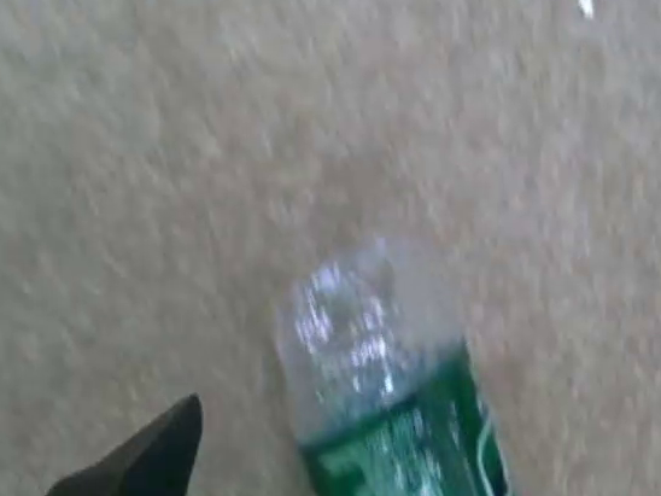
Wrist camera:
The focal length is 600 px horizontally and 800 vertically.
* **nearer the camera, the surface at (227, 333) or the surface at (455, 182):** The surface at (227, 333).
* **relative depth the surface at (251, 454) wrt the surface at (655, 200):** -3.0 inches.
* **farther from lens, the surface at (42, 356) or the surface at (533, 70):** The surface at (533, 70).
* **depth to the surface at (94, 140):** 7.9 inches.
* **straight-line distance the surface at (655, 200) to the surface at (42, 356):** 10.2 inches.
